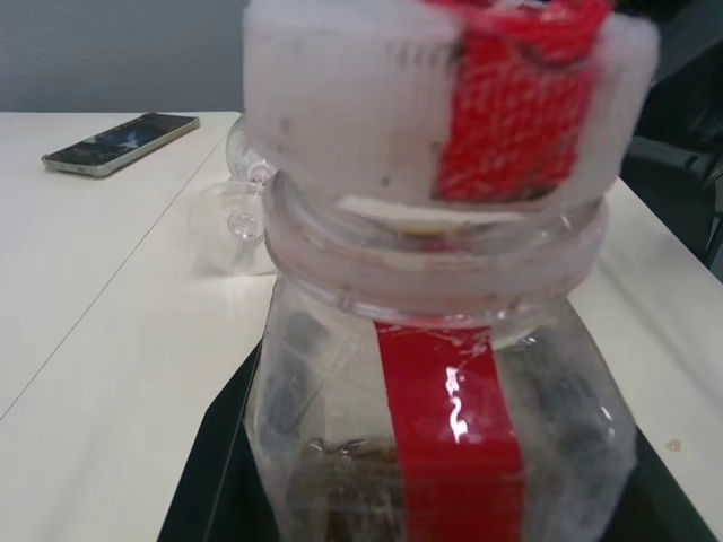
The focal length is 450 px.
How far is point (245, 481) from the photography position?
0.205 ft

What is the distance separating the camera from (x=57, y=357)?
24.1 centimetres

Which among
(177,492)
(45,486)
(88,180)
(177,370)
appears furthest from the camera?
(88,180)

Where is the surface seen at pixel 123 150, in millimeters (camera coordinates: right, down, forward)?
(-250, -127, 463)

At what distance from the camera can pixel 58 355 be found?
9.53 inches

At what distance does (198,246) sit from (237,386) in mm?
271

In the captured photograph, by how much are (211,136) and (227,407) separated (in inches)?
20.51

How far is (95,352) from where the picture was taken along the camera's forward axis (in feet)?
0.798

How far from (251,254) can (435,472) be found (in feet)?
0.842

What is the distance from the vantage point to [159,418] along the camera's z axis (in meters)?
0.208

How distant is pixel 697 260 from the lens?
1.008 feet

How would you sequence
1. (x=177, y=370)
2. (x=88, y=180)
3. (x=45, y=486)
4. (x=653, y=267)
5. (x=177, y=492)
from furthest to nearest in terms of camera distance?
(x=88, y=180) → (x=653, y=267) → (x=177, y=370) → (x=45, y=486) → (x=177, y=492)

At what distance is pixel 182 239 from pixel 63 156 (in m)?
0.229

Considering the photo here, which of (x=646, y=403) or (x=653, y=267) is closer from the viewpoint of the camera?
(x=646, y=403)

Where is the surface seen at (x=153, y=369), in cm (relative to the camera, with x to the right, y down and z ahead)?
(-11.0, 5.1, 23.2)

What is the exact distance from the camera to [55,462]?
19.1cm

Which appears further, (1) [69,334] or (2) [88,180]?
(2) [88,180]

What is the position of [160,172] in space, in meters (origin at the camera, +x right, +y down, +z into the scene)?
(-0.202, -0.100, 0.444)

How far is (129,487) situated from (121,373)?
68 mm

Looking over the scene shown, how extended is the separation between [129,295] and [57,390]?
75 millimetres

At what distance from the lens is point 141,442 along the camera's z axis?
19.8cm

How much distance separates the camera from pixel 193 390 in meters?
0.221

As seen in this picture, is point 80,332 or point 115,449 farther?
point 80,332
